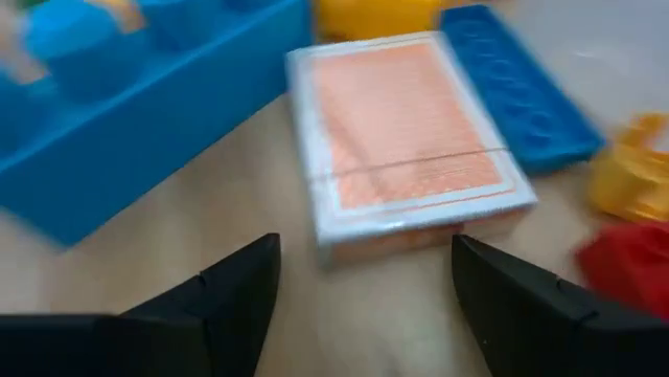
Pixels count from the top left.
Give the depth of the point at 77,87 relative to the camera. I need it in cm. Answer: It's 9.8 centimetres away.
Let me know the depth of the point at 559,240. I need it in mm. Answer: About 108 millimetres from the camera.
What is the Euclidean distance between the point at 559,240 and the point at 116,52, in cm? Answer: I'd say 14.7 centimetres.
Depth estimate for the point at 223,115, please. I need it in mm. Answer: Depth: 134 millimetres.
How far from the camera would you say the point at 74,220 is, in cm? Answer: Its depth is about 11.2 centimetres.
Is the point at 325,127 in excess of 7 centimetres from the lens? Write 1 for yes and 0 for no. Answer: 1
